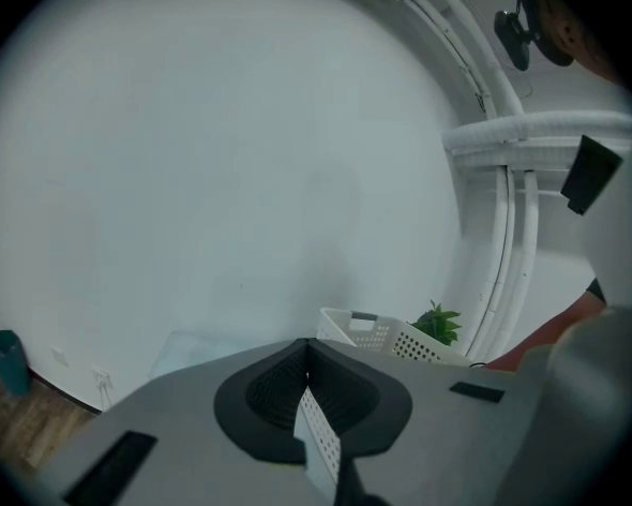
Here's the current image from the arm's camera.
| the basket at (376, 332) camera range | 38.2 cm. |
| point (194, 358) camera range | 34.9 cm. |
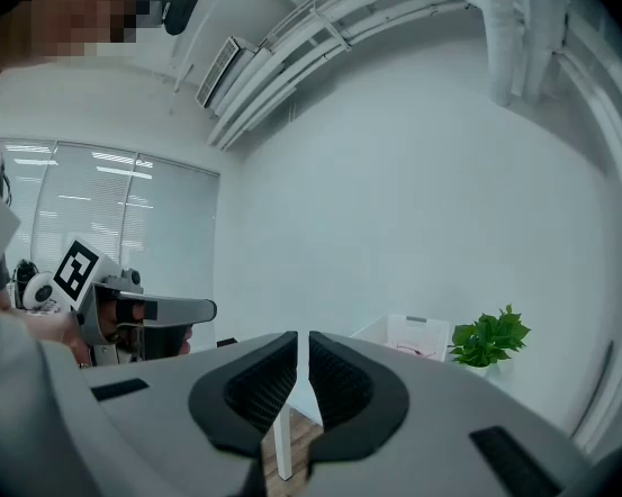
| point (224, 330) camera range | 198.1 cm. |
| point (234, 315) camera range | 211.0 cm. |
